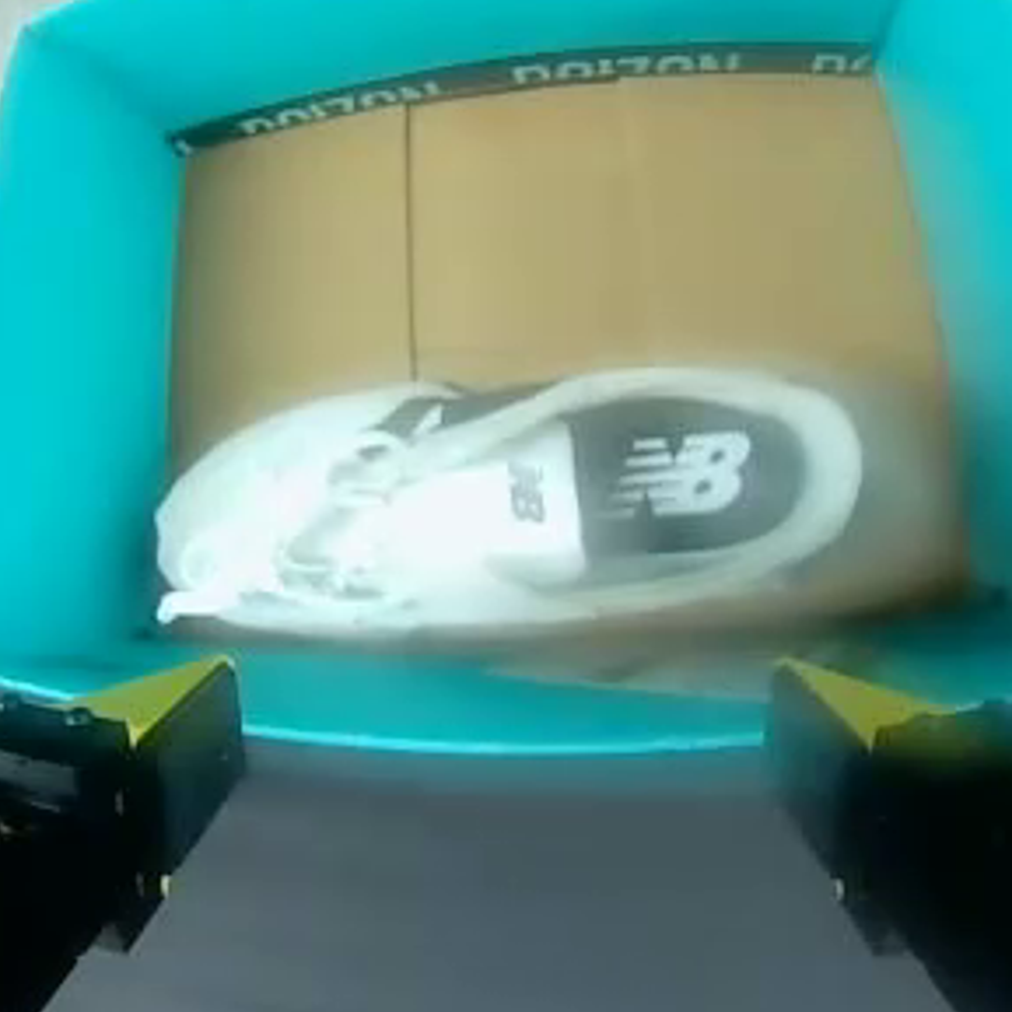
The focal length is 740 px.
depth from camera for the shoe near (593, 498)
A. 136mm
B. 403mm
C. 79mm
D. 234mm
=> D
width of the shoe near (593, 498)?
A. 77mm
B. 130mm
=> A
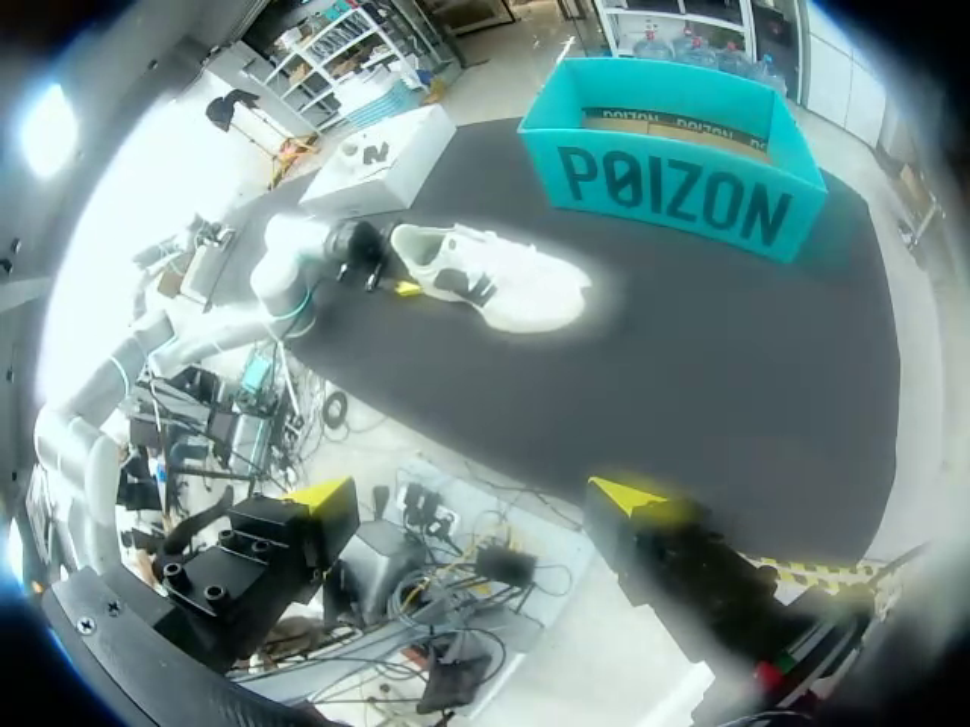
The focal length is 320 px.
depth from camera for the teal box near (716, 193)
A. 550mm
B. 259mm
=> B
